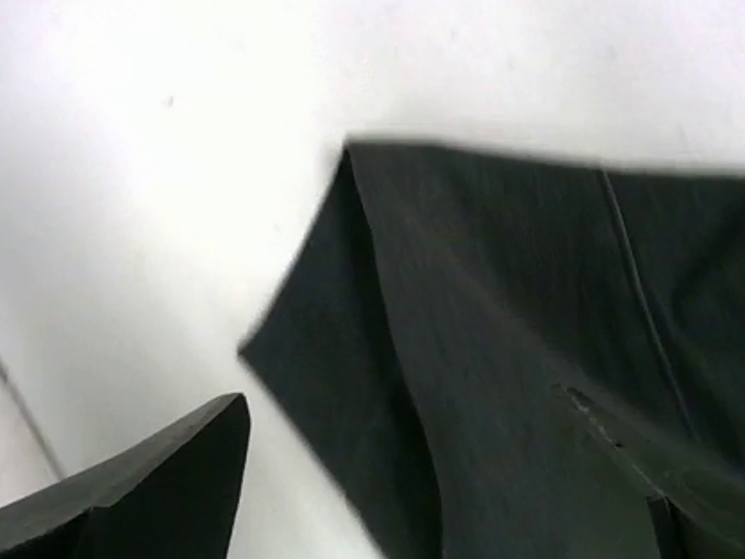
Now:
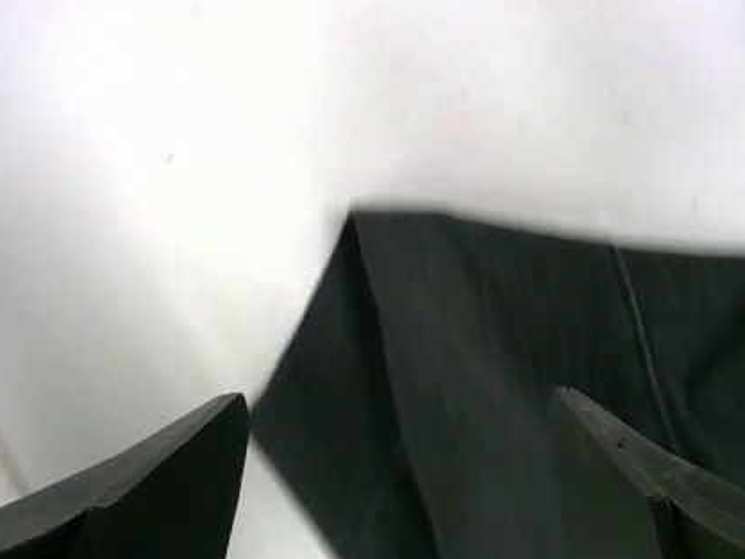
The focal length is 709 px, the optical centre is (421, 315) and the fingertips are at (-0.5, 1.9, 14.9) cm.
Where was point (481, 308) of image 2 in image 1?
[473, 232]
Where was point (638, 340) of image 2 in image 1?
[625, 255]
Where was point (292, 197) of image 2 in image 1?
[289, 133]
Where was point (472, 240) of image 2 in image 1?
[463, 168]
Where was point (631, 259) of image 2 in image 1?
[618, 182]
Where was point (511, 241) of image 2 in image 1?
[501, 169]
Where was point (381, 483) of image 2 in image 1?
[377, 406]
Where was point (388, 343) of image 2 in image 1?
[382, 270]
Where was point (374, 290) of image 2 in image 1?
[368, 217]
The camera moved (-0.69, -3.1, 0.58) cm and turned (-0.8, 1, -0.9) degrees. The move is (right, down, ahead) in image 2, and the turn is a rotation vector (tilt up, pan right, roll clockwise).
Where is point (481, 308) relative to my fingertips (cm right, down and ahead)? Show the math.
In image 1: (473, 232)
Lens distortion: small
With the camera's turn undone = (473, 232) rotated by (0.8, -1, 0.9) degrees = (462, 223)
Parallax in y = 223 - 308 = -85 px
Pixels from centre = 223 - 315 = -92 px
Depth = (focal length * move down - pixels from centre * move ahead) / parallax = (709 * (-3.1) - (-92) * 0.58) / (-85) = (-2197.9 - (-53.36)) / (-85) = -2144.54 / (-85) = 25.2 cm
Right of the camera = (x - centre x) * depth / focal length = (481 - 421) * 25.2 / 709 = 2.1 cm
Down from the camera = (y - centre y) * depth / focal length = (308 - 315) * 25.2 / 709 = -0.2 cm
From the fingertips = (right, down, depth) - fingertips = (2.1, -0.2, 25.2) - (-0.5, 1.9, 14.9) = (2.6, -2.1, 10.3) cm
Would the fingertips close on that exact spot? no
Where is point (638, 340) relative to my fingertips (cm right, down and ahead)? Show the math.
In image 1: (625, 255)
Lens distortion: small
With the camera's turn undone = (625, 255) rotated by (0.8, -1, 0.9) degrees = (613, 248)
Parallax in y = 248 - 340 = -92 px
Pixels from centre = 248 - 315 = -67 px
Depth = (focal length * move down - pixels from centre * move ahead) / parallax = (709 * (-3.1) - (-67) * 0.58) / (-92) = (-2197.9 - (-38.86)) / (-92) = -2159.04 / (-92) = 23.5 cm
Right of the camera = (x - centre x) * depth / focal length = (638 - 421) * 23.5 / 709 = 7.2 cm
Down from the camera = (y - centre y) * depth / focal length = (340 - 315) * 23.5 / 709 = 0.8 cm
From the fingertips = (right, down, depth) - fingertips = (7.2, 0.8, 23.5) - (-0.5, 1.9, 14.9) = (7.7, -1.1, 8.6) cm
Would the fingertips close on that exact spot? no
